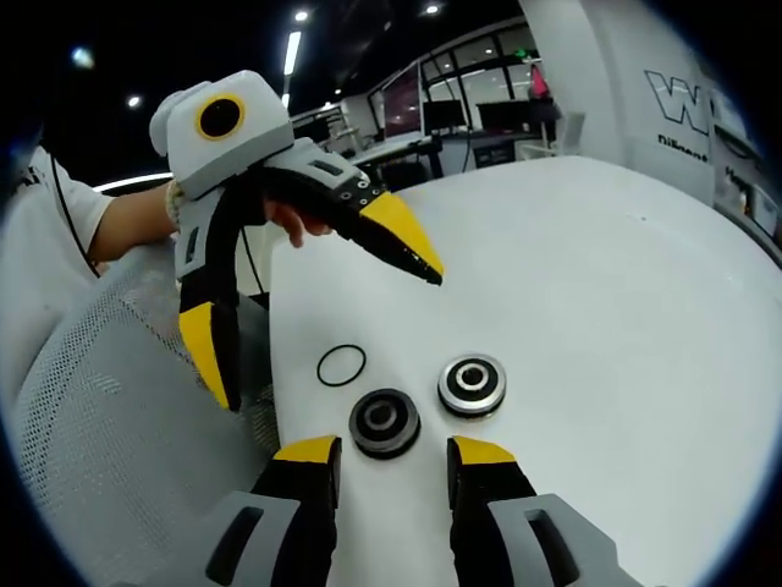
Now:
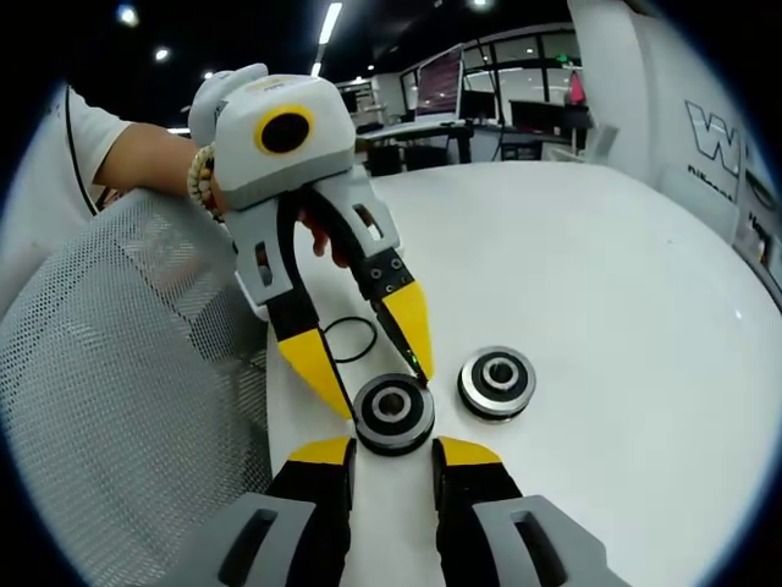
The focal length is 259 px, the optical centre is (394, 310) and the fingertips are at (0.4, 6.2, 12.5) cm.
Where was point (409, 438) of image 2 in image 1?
[398, 442]
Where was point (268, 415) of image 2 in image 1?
[280, 443]
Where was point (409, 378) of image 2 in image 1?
[394, 391]
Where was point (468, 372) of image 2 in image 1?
[444, 379]
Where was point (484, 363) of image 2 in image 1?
[457, 370]
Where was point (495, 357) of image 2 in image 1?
[466, 364]
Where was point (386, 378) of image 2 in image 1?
[375, 394]
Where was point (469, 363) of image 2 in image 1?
[445, 372]
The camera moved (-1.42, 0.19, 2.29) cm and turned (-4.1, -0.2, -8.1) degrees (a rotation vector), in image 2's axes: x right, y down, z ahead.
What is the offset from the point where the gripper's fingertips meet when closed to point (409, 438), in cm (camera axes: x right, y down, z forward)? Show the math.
Same point in image 1: (398, 442)
Lens distortion: too large to triangulate
Depth by eye ~ 10.9 cm
Right of the camera ~ 0.7 cm
Down from the camera ~ 5.9 cm
From the fingertips = (right, down, depth) - fingertips = (0.7, 5.9, 10.9) - (0.4, 6.2, 12.5) = (0.3, -0.3, -1.6) cm
Between the fingers? yes
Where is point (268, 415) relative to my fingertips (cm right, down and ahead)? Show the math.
Same point in image 1: (280, 443)
Lens distortion: too large to triangulate
Depth by eye ~ 14.4 cm
Right of the camera ~ -8.2 cm
Down from the camera ~ 6.8 cm
From the fingertips = (right, down, depth) - fingertips = (-8.2, 6.8, 14.4) - (0.4, 6.2, 12.5) = (-8.6, 0.6, 1.9) cm
Between the fingers? no
